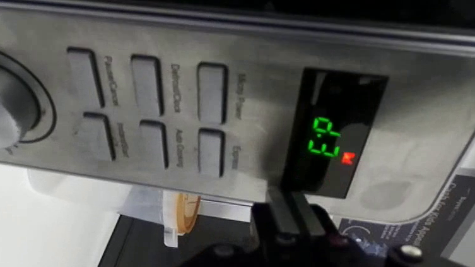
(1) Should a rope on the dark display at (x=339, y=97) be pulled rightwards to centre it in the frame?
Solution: No
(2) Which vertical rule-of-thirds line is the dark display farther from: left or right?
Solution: Left
